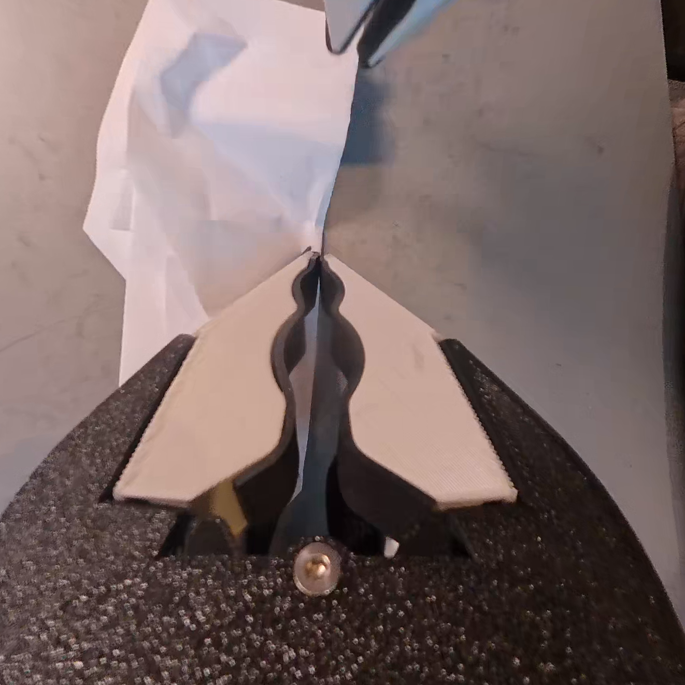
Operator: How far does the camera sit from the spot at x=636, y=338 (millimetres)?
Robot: 199mm
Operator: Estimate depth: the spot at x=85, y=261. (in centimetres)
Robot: 12.9cm
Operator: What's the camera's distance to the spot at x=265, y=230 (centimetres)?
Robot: 14.7cm
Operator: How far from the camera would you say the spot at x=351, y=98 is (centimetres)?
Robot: 15.5cm
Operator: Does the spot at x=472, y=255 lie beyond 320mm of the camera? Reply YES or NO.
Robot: NO
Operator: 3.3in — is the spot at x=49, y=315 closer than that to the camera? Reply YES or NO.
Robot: NO
